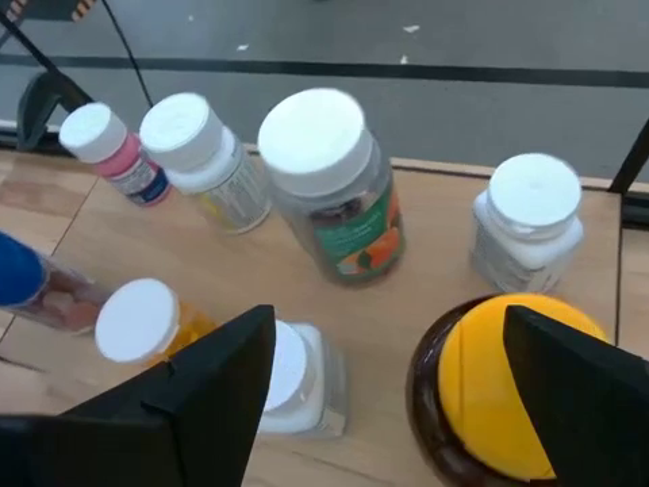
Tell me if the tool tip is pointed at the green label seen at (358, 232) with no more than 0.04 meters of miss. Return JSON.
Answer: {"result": true}
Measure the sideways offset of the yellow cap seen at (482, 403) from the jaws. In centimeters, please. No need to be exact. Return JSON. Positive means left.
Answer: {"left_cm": -2}
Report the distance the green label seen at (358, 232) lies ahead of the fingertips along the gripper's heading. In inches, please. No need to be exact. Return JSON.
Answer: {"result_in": 5}
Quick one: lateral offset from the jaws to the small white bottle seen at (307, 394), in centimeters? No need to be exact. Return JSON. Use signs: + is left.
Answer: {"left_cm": 3}
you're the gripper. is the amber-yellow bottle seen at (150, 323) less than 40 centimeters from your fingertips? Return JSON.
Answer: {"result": true}
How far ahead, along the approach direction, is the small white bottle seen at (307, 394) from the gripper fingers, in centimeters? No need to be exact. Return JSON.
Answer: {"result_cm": 6}
